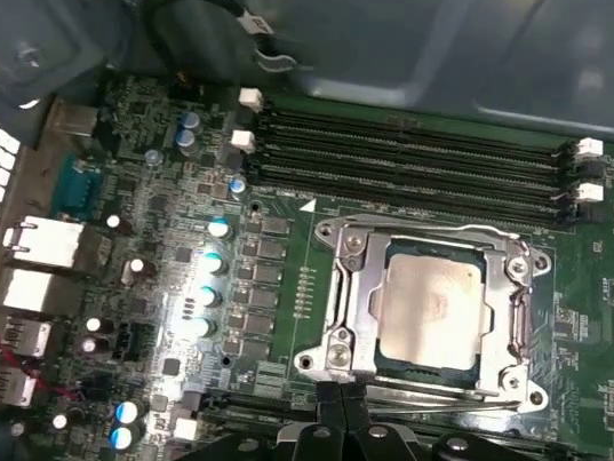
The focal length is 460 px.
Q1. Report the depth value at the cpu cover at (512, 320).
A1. 183 millimetres.

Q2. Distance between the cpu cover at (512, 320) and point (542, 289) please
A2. 22 millimetres.

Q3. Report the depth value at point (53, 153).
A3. 183 millimetres.

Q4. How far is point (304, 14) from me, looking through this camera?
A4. 167 millimetres.

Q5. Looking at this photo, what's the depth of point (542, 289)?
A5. 192 millimetres.

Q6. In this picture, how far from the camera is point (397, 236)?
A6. 192 millimetres.

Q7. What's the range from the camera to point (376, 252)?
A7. 189 millimetres.

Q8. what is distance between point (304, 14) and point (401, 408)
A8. 156 millimetres.

